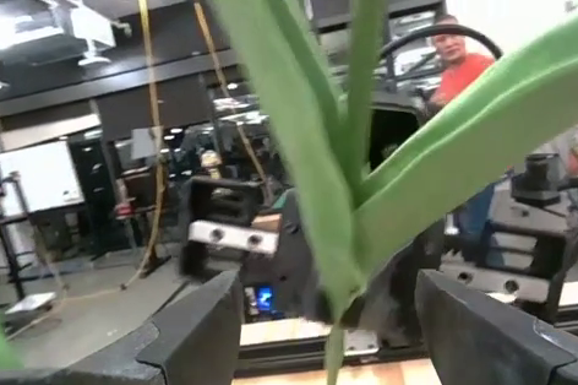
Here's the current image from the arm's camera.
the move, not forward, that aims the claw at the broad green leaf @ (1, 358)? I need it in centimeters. Left 20.0 centimeters; down 11.6 centimeters.
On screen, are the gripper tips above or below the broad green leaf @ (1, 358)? Above.
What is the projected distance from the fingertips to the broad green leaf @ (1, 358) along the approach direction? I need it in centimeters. 11.2 centimeters.
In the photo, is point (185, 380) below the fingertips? Yes.
